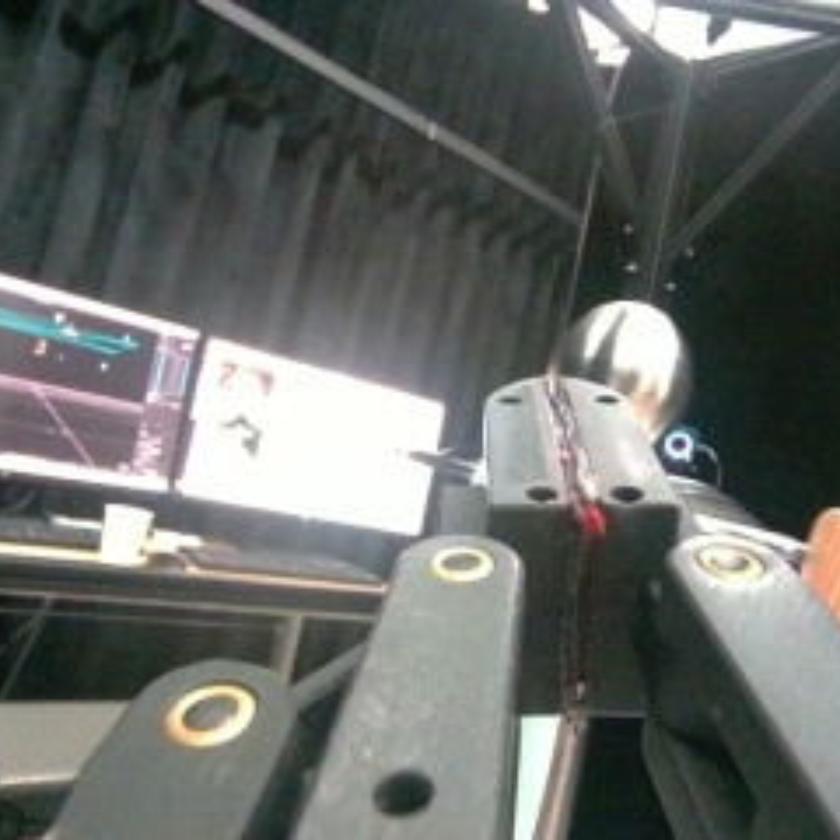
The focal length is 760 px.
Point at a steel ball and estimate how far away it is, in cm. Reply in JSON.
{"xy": [631, 362], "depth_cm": 16.5}
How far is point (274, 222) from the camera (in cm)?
212.2
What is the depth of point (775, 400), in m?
1.444
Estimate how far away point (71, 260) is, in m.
1.812
